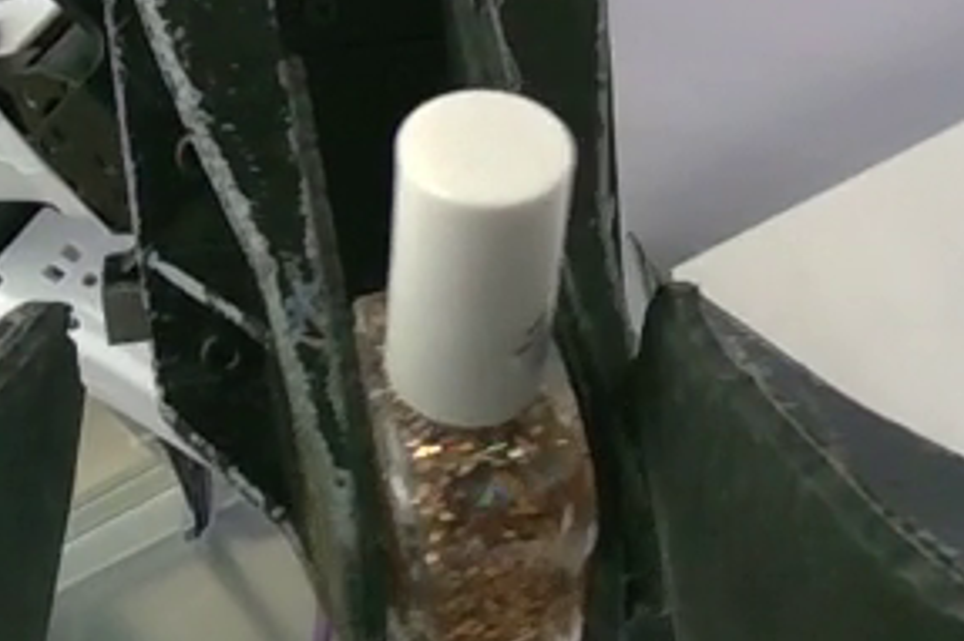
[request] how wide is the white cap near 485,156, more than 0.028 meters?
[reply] No
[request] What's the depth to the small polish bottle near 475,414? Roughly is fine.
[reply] 0.14 meters
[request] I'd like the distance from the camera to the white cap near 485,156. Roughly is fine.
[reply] 0.13 meters
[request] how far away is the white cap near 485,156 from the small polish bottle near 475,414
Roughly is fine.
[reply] 0.03 meters
